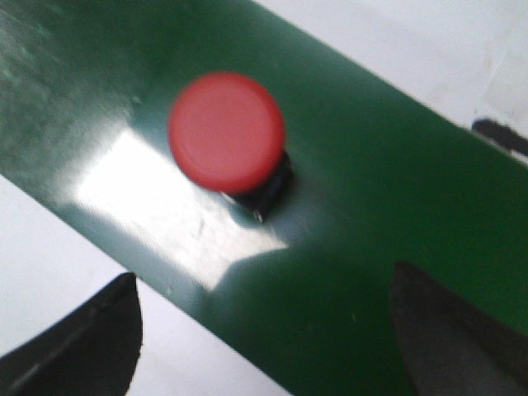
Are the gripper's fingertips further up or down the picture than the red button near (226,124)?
down
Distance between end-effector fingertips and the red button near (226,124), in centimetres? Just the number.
5.1
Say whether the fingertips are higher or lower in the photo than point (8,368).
higher
